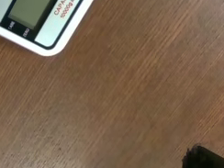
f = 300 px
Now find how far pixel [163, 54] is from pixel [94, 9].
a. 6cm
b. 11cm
a

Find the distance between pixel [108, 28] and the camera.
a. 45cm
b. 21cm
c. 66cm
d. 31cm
b

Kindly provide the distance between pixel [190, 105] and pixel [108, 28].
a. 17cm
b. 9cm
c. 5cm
b

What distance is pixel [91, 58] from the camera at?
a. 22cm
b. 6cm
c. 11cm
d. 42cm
a

